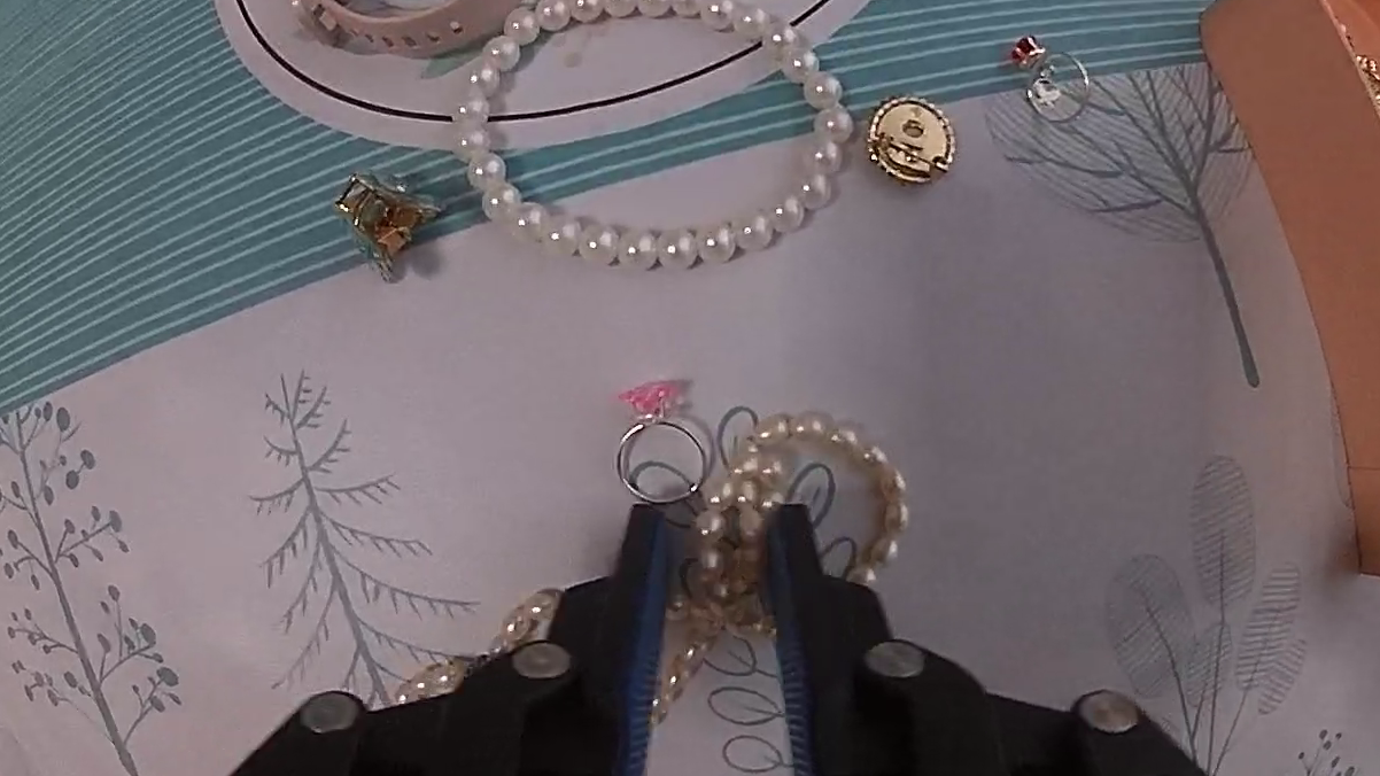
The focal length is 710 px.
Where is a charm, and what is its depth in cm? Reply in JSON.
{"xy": [908, 137], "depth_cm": 13.7}
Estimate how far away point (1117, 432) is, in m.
0.14
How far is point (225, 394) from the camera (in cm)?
12.8
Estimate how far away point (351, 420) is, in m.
0.13
